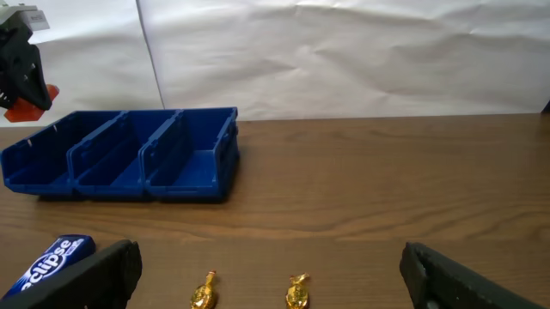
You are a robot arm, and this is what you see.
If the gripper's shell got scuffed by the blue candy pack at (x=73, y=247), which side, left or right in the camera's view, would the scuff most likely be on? left
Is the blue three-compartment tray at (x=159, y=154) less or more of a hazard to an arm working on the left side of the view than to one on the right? more
